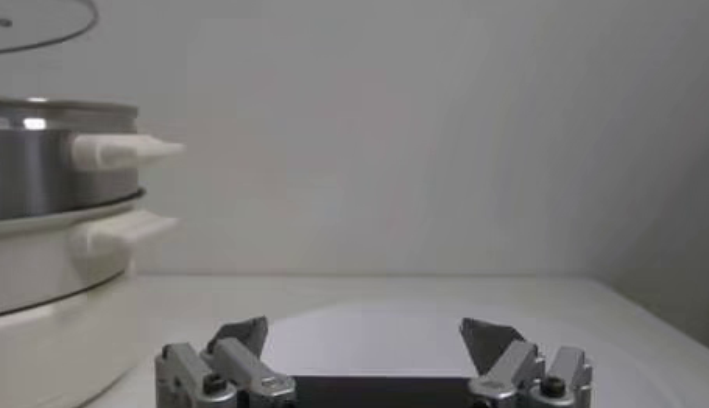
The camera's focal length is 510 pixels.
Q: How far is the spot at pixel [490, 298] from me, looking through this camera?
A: approximately 63.6 cm
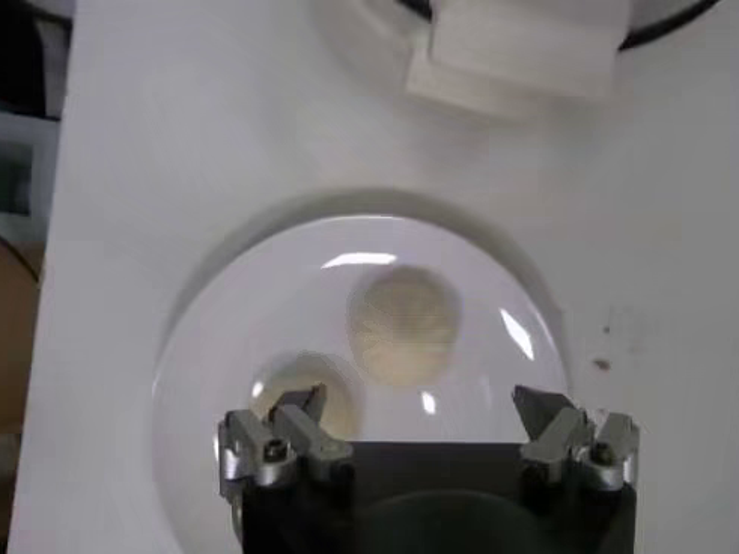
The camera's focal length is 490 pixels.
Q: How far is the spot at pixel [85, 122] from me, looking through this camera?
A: approximately 38.1 cm
